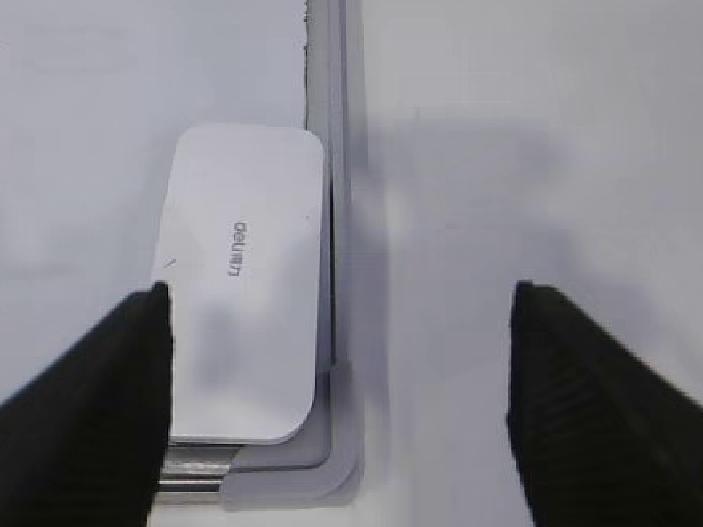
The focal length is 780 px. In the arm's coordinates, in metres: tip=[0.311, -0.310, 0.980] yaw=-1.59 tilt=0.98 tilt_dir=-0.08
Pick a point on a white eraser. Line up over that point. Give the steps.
White eraser: at (244, 284)
Spot straight below the gripper: (284, 525)
Error right in the image ~ -0.017 m
Error up in the image ~ 0.076 m
Image right, in the arm's axes = (cos(yaw), sin(yaw)) = (cos(-1.59), sin(-1.59)) = (-0.019, -1.000)
Image up, in the arm's axes = (-sin(yaw), cos(yaw)) = (1.000, -0.019)
Move = error right * image right + error up * image up = -0.017 * (-0.019, -1.000) + 0.076 * (1.000, -0.019) = (0.076, 0.016) m
Target = tip + move = (0.311, -0.310) + (0.076, 0.016) = (0.387, -0.294) m
Length of the move = sqrt(0.076**2 + 0.016**2) = 0.078 m
Lined up already (within 0.02 m)? 0.078 >= 0.02, so no
